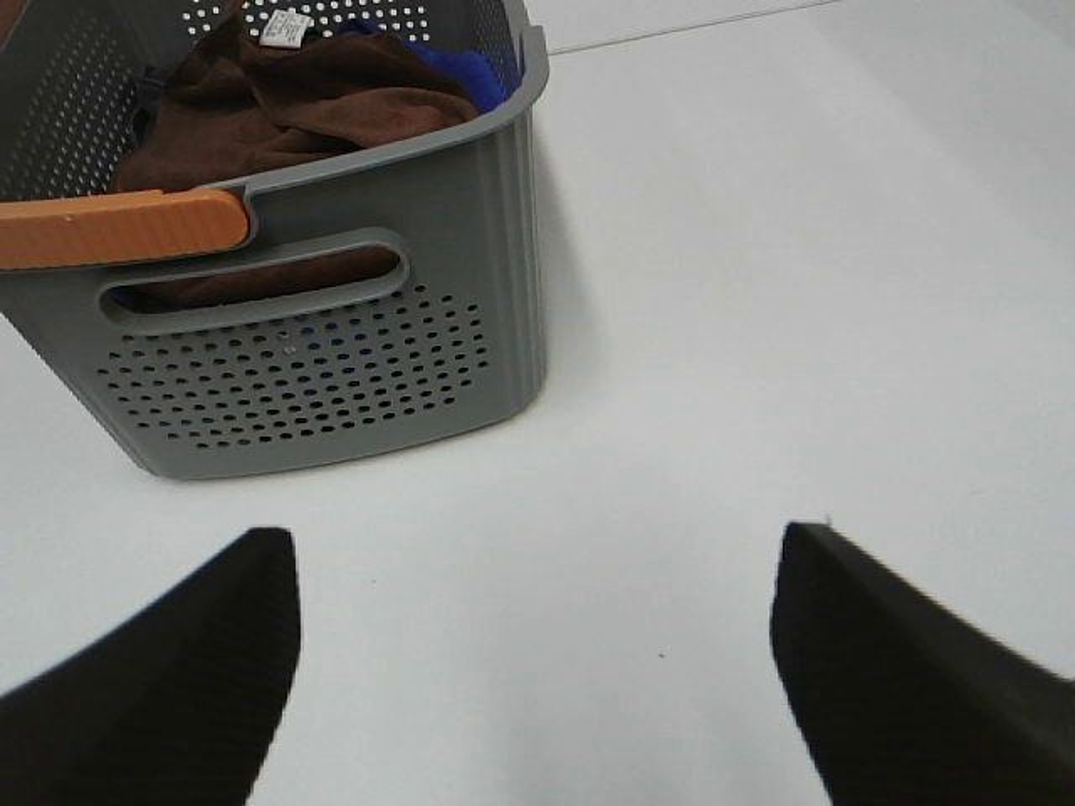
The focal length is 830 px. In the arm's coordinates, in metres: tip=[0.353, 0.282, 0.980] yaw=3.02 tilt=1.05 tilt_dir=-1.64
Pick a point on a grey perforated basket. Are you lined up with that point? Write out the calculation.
Grey perforated basket: at (338, 370)
Where the gripper would land if lowered vertically: below the picture
Gap right in the picture ≈ -0.102 m
Gap up in the picture ≈ 0.186 m
Picture right, in the arm's axes = (cos(yaw), sin(yaw)) = (cos(3.02), sin(3.02)) = (-0.993, 0.121)
Picture up, in the arm's axes = (-sin(yaw), cos(yaw)) = (-0.121, -0.993)
Move = gap right * picture right + gap up * picture up = -0.102 * (-0.993, 0.121) + 0.186 * (-0.121, -0.993) = (0.079, -0.197) m
Goal = tip + move = (0.353, 0.282) + (0.079, -0.197) = (0.432, 0.085) m
Distance to move = sqrt(0.079^2 + (-0.197)^2) = 0.212 m
Lined up (within 0.02 m)? 0.212 >= 0.02, so no
